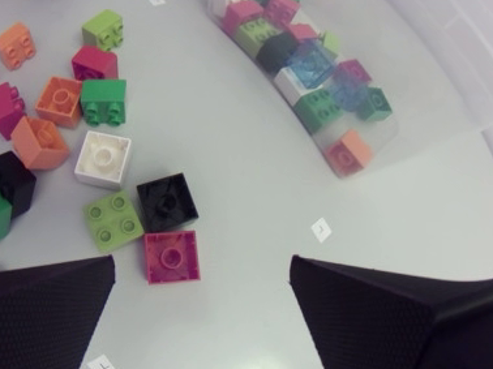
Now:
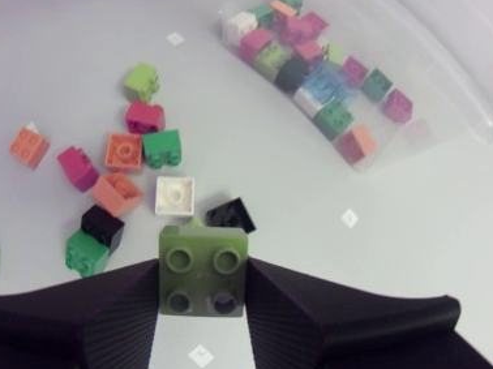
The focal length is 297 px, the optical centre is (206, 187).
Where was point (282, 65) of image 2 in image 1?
[266, 40]
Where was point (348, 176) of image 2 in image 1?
[325, 179]
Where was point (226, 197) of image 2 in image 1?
[166, 171]
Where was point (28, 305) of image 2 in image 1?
on the gripper
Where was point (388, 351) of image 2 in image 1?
on the gripper
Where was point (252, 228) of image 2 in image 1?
[194, 215]
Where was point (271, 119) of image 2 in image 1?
[244, 98]
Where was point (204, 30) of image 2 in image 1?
out of view
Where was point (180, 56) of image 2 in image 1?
[156, 17]
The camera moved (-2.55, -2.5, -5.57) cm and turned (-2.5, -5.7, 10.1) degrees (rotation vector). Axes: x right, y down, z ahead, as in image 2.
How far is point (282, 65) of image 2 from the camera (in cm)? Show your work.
Match in image 1: (266, 40)
Lens distortion: too large to triangulate
Depth ~ 27.1 cm
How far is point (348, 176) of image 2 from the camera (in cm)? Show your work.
Match in image 1: (325, 179)
Lens distortion: too large to triangulate
Depth ~ 28.8 cm
